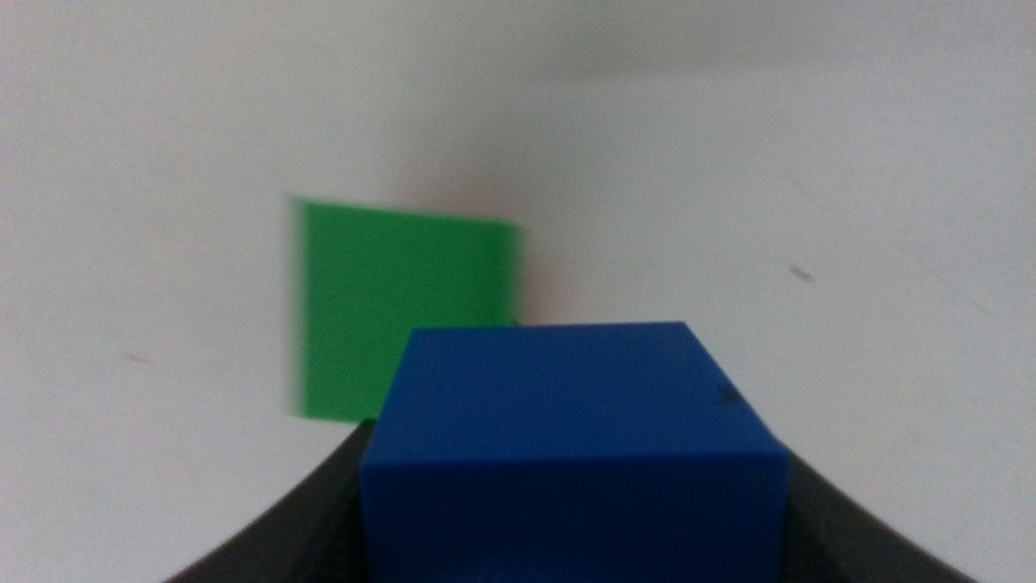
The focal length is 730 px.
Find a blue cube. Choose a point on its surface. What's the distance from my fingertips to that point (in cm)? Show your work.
Where the fingertips would meet: at (552, 492), depth ≈ 11.9 cm
Blue cube: at (577, 460), depth ≈ 9.7 cm
Ahead = object depth - fingertip depth = 9.7 - 11.9 = -2.2 cm
Right of the fingertips ≈ 0.2 cm
Down from the fingertips ≈ -1.0 cm
Distance = √(ahead² + right² + down²) = √((-2.2)² + 0.2² + (-1.0)²) = 2.4 cm
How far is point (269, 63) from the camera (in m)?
0.261
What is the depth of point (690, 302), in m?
0.262
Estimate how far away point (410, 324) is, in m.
0.168
